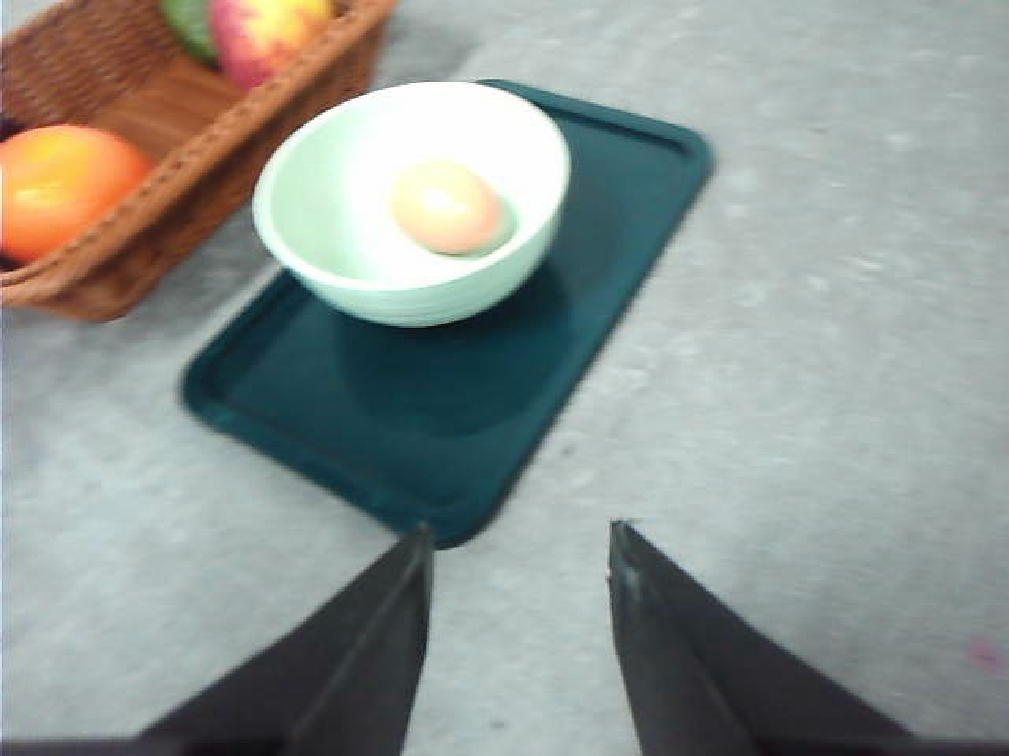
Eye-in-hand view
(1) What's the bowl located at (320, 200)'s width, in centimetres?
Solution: 13.1 cm
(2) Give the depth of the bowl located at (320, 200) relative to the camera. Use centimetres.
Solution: 33.8 cm
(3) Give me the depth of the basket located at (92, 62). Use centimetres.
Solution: 43.5 cm
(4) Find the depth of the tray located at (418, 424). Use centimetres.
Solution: 30.6 cm
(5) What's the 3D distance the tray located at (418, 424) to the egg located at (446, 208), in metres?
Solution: 0.101 m
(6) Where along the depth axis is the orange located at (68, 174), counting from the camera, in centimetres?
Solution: 32.6 cm
